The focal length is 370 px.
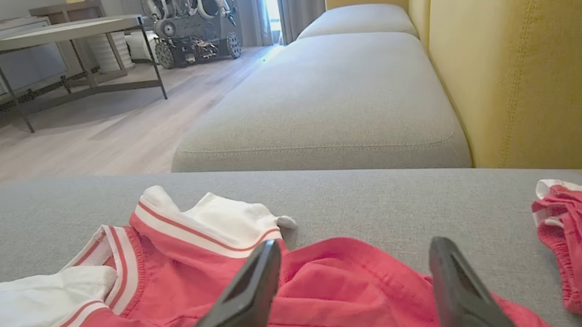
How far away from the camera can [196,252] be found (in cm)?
31.2

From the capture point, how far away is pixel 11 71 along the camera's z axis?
240.1cm

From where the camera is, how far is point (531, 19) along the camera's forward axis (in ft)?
1.532

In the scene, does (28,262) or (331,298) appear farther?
(28,262)

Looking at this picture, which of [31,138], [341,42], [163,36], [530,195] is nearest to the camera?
[530,195]

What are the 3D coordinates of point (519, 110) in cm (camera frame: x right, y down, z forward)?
(33.3, -8.1, 51.2)

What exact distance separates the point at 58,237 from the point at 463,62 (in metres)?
0.741

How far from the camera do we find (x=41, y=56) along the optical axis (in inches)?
103.32

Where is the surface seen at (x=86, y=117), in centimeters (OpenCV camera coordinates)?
(-113.5, -24.4, 232.0)

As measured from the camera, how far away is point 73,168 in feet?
5.413

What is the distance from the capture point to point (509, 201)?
34.5 cm

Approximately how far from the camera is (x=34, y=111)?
8.509 ft

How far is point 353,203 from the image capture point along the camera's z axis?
1.253ft

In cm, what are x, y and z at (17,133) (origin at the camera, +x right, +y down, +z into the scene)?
(-145.0, -14.8, 223.1)

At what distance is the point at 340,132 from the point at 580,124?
372mm

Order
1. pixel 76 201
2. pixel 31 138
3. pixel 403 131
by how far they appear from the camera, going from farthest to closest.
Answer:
pixel 31 138
pixel 403 131
pixel 76 201

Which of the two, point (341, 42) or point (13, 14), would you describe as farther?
point (13, 14)

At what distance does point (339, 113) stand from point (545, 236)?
0.490 metres

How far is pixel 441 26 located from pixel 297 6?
2820 millimetres

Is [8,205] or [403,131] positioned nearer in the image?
[8,205]

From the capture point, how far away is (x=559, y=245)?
24.2cm

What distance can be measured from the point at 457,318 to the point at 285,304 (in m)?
0.123

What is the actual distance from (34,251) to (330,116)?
1.601 feet
